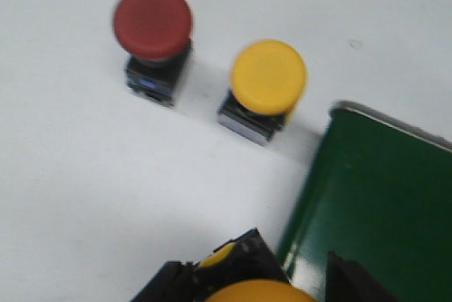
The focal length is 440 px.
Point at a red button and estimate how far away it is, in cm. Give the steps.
Pixel: (153, 21)
Opposite edges: (113, 26), (191, 26)
Apparent size = 191 − 113 = 78 px
True size ≈ 3.7 cm
Depth = focal length × true size / apparent size = 440 × 3.7 / 78 = 20.9 cm
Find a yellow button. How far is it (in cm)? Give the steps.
Pixel: (268, 73)
Opposite edges: (231, 77), (305, 77)
Apparent size = 305 − 231 = 74 px
True size ≈ 3.7 cm
Depth = focal length × true size / apparent size = 440 × 3.7 / 74 = 22.0 cm
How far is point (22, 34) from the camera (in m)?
0.281
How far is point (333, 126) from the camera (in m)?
0.231
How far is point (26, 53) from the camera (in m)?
0.280
